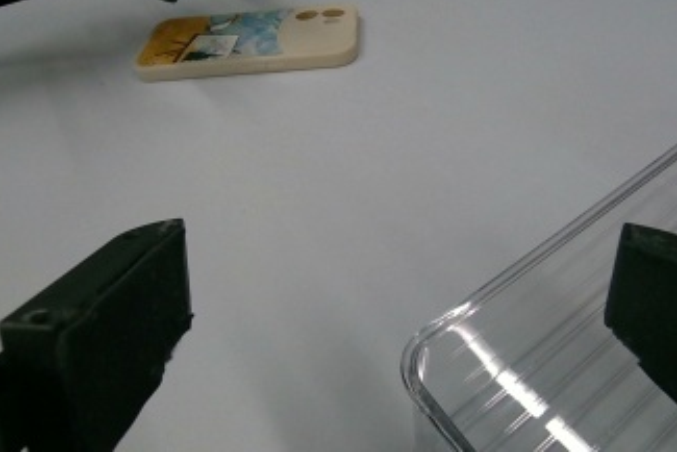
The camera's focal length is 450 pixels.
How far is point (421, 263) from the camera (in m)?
0.20
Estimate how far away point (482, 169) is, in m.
0.24
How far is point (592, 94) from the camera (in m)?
0.27
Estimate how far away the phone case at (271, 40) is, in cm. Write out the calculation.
Actual size ≈ 16.6 cm
Edges: (143, 51), (357, 33)
Size in the image = √((357 − 143)² + (51 − 33)²) = 215 px
Distance from the camera = focal length × actual size ÷ size in the image = 450 × 16.6 ÷ 215 = 34.7 cm
